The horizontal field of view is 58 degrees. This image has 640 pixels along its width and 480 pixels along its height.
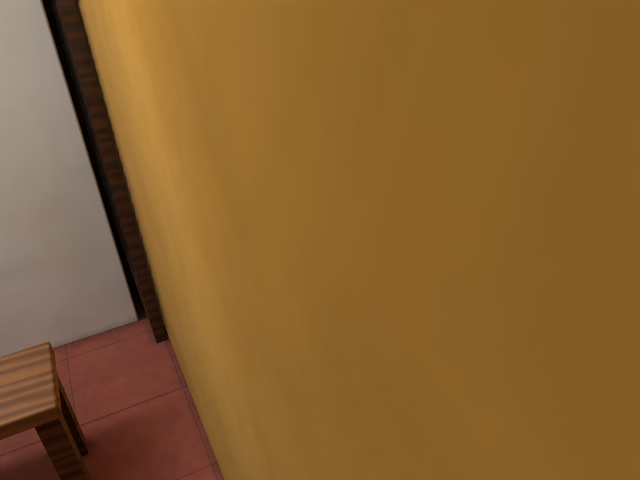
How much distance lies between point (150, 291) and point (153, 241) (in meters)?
0.693

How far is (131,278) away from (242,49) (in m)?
2.792

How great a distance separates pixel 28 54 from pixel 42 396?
1182 mm

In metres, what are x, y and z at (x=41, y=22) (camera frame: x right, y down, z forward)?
(-0.970, -0.757, 2.000)

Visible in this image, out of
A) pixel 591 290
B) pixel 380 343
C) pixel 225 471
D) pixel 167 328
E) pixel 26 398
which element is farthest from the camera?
pixel 167 328

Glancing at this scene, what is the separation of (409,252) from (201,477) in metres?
1.953

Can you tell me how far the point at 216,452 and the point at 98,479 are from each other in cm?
44.7

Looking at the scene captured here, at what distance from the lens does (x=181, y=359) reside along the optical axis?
2258 mm

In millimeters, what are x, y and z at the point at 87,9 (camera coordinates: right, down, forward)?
(-651, -645, 1608)

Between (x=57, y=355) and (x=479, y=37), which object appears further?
(x=57, y=355)

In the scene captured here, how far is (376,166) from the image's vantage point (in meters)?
0.296

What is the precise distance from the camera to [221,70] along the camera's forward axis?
20.25 inches

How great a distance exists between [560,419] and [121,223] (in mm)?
2273

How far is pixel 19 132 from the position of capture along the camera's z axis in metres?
2.132

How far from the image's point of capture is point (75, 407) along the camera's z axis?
231.0cm

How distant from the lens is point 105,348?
259.6 cm

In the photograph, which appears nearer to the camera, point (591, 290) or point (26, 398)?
point (591, 290)

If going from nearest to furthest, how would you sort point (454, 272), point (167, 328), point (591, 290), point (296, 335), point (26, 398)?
point (591, 290) < point (454, 272) < point (296, 335) < point (26, 398) < point (167, 328)

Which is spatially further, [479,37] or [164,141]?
[164,141]

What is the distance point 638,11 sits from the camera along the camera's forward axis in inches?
5.66

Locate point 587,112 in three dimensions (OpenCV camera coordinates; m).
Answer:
(0.078, -0.037, 0.167)

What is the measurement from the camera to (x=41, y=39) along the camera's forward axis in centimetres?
202.4

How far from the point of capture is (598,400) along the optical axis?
196 mm
